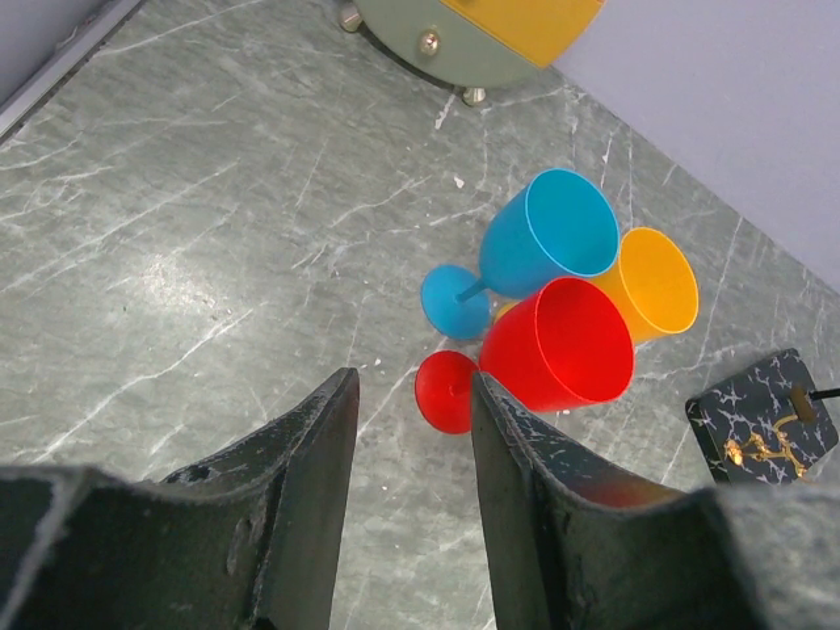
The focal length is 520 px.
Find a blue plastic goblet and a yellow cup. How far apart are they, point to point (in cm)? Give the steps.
Blue plastic goblet: at (555, 230), depth ≈ 40.8 cm
Yellow cup: at (651, 282), depth ≈ 42.1 cm
Gap across the image ≈ 9.2 cm
Depth gap = 42.1 - 40.8 = 1.3 cm
Distance = sqrt(gap across the image^2 + depth gap^2) = sqrt(9.2^2 + 1.3^2) = 9.3 cm
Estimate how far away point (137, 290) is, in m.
0.366
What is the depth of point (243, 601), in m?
0.063
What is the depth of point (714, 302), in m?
0.689
